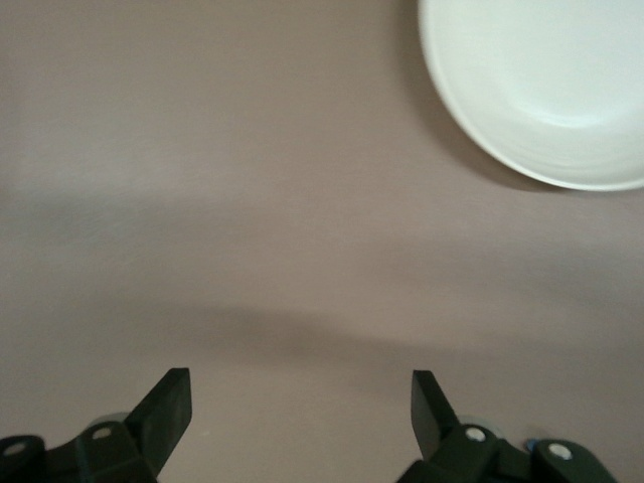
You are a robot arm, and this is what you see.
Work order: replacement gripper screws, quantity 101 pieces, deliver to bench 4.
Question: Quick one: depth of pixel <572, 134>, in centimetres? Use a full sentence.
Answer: The range from the camera to pixel <572, 134> is 23.2 centimeters.

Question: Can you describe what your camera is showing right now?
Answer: Two black gripper fingers reach in from the bottom of the view over a plain beige-grey surface, with part of a pale dish in the top right corner.

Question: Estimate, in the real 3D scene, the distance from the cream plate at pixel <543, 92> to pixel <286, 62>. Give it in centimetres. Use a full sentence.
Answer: distance from the cream plate at pixel <543, 92> to pixel <286, 62> is roughly 15.6 centimeters

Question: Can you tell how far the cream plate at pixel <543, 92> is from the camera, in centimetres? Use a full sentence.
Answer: The cream plate at pixel <543, 92> is at a depth of 23.1 centimeters.

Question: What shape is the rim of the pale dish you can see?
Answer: Its rim is round.

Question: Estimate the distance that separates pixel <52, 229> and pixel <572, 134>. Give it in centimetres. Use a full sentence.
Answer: The 3D distance between pixel <52, 229> and pixel <572, 134> comes to 33.0 centimeters.

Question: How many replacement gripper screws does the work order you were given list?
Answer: 101 pieces

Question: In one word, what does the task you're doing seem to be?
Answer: Unclear

